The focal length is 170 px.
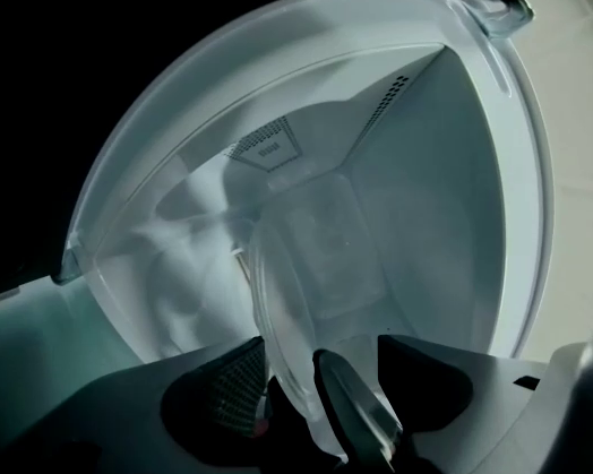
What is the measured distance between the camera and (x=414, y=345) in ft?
0.163

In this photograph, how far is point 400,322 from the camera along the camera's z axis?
253mm

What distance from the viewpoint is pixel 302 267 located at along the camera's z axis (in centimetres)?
32.7

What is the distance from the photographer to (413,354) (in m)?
0.045

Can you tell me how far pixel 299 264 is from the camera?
12.78 inches

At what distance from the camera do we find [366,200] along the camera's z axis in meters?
0.262
